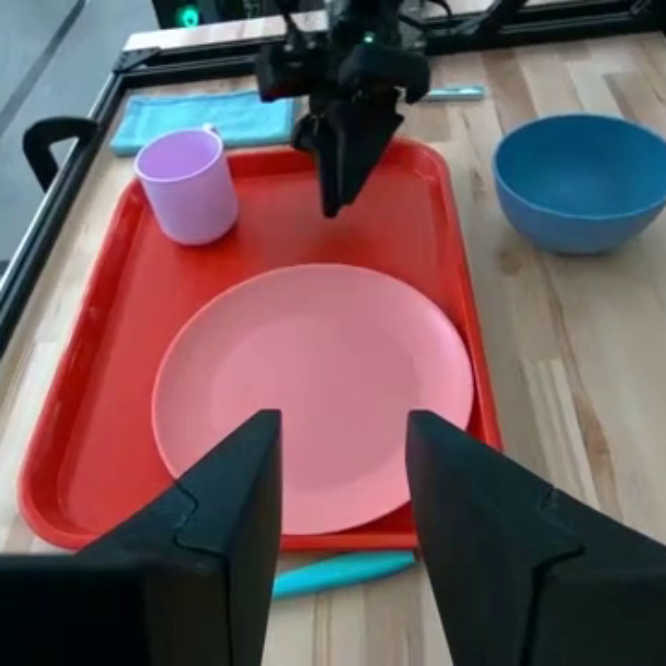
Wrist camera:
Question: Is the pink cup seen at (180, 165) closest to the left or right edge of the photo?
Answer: left

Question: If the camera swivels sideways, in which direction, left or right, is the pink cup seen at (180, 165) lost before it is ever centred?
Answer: right

